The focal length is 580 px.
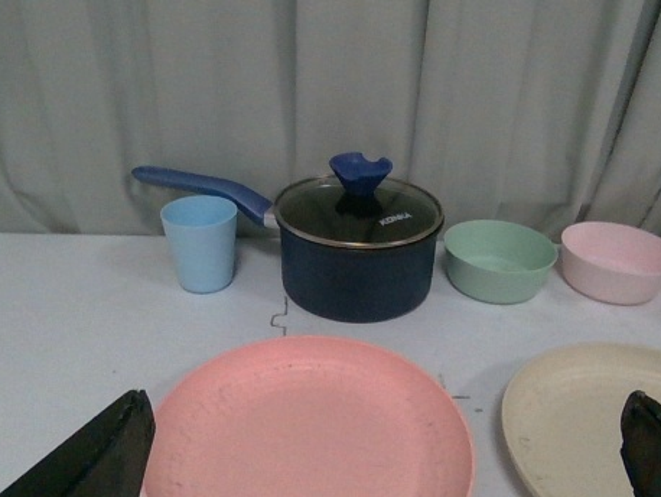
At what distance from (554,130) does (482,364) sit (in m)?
0.29

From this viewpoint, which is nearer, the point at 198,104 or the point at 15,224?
the point at 198,104

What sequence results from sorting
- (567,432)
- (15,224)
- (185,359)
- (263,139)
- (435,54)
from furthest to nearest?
(15,224)
(263,139)
(435,54)
(185,359)
(567,432)

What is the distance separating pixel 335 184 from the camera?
0.64 m

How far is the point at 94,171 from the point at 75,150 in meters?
0.03

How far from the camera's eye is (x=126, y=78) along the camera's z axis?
611 millimetres

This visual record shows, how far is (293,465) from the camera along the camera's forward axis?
16.29 inches

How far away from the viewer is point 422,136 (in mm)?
639

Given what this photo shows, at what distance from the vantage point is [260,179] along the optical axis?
0.67 metres

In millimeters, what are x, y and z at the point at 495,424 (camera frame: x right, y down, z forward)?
(133, 141, 458)

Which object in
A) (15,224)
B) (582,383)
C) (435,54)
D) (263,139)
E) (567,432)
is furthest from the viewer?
(15,224)

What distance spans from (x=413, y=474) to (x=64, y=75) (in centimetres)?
51.3

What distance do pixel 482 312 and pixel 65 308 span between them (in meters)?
0.43

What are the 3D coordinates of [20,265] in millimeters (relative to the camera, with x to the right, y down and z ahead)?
(-365, 20, 670)

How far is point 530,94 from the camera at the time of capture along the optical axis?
24.70 inches

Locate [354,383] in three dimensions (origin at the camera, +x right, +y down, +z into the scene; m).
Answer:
(0.020, 0.114, 0.484)

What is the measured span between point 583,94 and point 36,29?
0.57 metres

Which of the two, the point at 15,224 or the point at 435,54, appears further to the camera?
the point at 15,224

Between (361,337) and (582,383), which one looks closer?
(582,383)

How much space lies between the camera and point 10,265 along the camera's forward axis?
0.67m

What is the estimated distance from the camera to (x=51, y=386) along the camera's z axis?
0.49 metres

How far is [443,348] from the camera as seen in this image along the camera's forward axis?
545 millimetres

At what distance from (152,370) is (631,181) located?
0.57m
